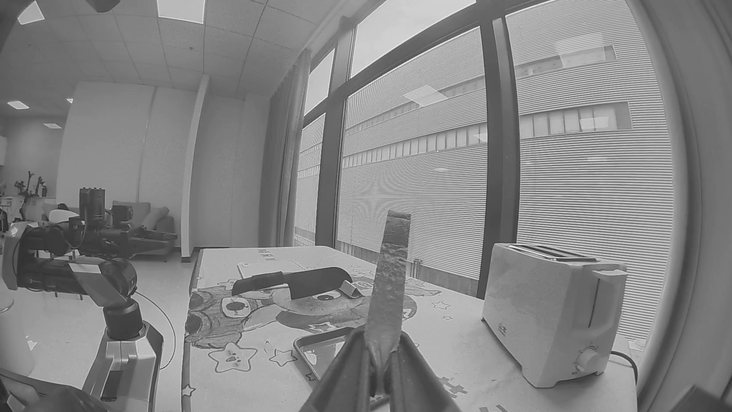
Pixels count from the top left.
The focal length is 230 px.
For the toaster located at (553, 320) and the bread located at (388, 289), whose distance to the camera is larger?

the toaster

